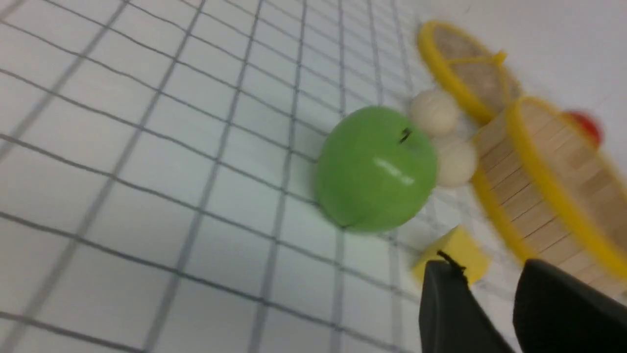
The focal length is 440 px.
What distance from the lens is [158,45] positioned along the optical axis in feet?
1.009

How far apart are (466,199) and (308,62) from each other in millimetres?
198

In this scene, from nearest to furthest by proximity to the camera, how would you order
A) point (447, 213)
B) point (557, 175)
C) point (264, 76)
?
point (264, 76)
point (447, 213)
point (557, 175)

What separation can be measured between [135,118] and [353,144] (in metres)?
0.127

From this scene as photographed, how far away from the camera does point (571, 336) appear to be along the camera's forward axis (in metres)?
0.091

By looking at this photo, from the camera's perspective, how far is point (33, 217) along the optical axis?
19.0 centimetres

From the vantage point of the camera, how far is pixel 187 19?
1.130 ft

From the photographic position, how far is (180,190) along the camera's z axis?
0.790 feet

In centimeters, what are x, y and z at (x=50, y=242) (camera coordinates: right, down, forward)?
(-11.2, 2.6, 18.7)

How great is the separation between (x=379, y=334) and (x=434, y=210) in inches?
5.87

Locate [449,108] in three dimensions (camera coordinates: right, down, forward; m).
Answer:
(0.131, -0.072, 0.435)

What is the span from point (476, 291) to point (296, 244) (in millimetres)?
169

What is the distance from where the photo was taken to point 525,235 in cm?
40.6

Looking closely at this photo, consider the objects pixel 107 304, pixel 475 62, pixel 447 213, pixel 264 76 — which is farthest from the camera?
pixel 475 62

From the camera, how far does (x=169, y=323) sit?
0.195 m

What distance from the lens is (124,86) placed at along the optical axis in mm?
266

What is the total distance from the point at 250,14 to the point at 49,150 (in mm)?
244

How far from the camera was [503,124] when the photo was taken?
0.445m

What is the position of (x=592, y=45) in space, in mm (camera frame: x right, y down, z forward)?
(481, -238, 772)

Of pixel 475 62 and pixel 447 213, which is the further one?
pixel 475 62

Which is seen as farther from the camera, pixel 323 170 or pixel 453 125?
pixel 453 125

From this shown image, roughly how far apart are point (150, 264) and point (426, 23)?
53.7 centimetres

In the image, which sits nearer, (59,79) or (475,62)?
(59,79)
